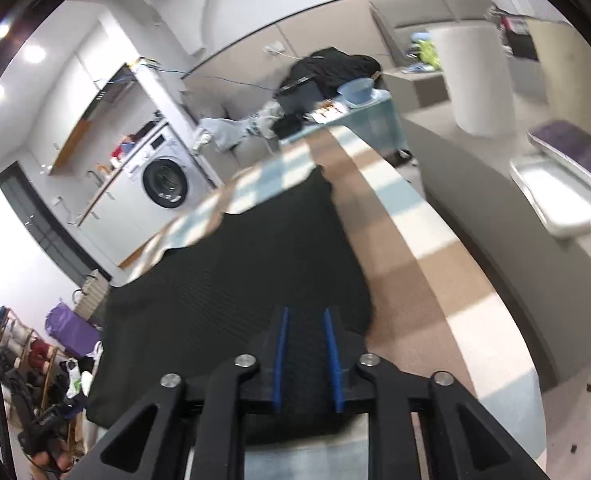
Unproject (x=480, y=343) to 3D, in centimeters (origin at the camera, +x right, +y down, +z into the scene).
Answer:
(13.3, 7.2, 12.7)

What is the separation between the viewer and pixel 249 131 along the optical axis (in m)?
2.011

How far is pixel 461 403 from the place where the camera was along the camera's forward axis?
5.0cm

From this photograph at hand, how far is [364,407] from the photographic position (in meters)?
0.063

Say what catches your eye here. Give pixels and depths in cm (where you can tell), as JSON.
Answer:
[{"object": "grey tray", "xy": [557, 195]}, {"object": "black ribbed garment", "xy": [234, 283]}, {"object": "checked cloth", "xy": [406, 259], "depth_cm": 21.6}]

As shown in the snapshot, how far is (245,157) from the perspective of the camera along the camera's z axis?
2.090 m

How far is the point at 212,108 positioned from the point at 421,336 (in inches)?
108.58

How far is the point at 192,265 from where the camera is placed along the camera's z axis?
0.420 metres

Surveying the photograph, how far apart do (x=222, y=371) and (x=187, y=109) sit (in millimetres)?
2750

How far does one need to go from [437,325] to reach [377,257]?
0.096 metres

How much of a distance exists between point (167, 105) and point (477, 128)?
262.5cm

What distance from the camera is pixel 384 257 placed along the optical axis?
232 millimetres

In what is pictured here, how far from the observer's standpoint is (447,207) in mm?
320

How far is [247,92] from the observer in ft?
8.342

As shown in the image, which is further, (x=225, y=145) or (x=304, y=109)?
(x=225, y=145)

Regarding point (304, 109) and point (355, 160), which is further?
point (304, 109)

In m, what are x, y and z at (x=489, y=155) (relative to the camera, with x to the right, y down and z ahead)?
(0.194, -0.090, 0.179)

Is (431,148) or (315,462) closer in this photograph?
(315,462)
